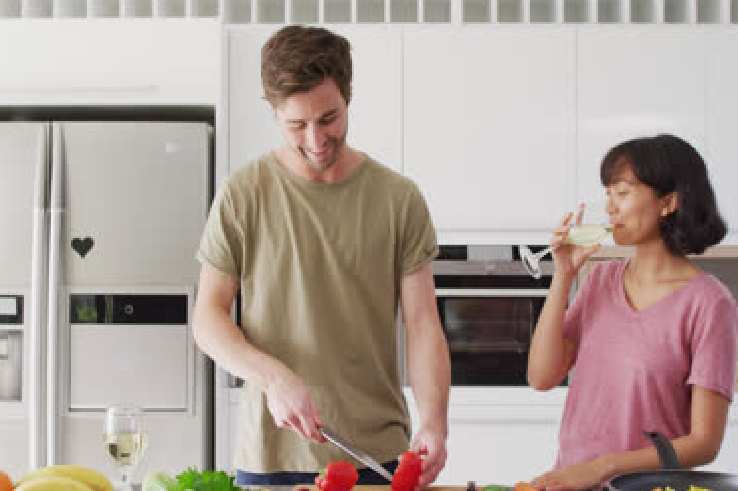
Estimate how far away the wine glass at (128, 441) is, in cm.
138.2
